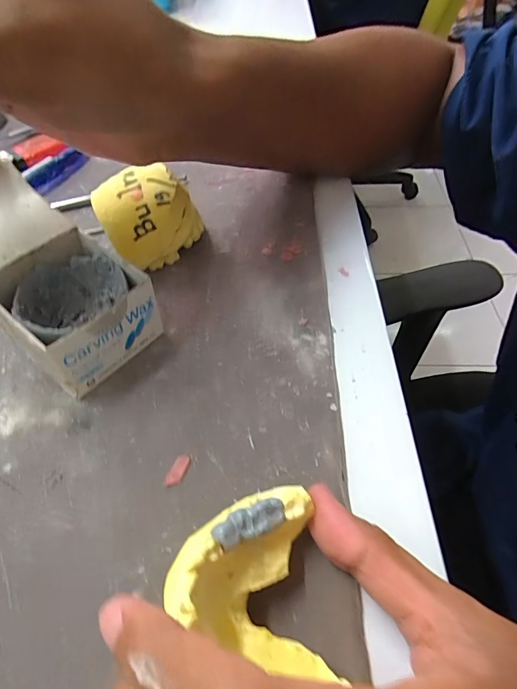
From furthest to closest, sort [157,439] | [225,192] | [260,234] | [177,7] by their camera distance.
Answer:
[177,7]
[225,192]
[260,234]
[157,439]

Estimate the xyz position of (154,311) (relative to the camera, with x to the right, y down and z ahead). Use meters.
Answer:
(-0.049, -0.014, 0.183)

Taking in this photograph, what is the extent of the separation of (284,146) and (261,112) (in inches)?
1.39

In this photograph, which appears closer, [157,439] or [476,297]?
[157,439]

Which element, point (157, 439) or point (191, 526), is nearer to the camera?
point (191, 526)

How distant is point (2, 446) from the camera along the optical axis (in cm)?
15.4

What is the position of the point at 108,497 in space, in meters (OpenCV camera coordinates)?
(-0.059, 0.060, 0.143)

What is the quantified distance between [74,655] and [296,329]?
0.528 feet

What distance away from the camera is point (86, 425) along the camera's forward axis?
16.4 centimetres

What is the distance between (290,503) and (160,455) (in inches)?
2.34

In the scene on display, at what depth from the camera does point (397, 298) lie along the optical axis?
500 mm

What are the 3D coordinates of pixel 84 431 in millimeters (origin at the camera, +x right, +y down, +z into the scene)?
(-75, 38, 162)

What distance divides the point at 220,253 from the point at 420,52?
187 mm

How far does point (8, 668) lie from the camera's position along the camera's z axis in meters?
0.106

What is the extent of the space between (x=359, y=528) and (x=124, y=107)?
0.536 ft

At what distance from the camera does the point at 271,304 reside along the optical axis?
0.215 m

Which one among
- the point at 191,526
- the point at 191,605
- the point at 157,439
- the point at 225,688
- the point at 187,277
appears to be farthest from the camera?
the point at 187,277

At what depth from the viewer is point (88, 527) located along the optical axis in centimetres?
13.6

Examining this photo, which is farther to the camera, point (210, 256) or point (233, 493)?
point (210, 256)

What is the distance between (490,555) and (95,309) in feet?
1.144

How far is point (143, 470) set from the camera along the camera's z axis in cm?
15.1

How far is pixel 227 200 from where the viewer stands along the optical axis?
0.909ft

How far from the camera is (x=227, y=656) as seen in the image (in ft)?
0.214
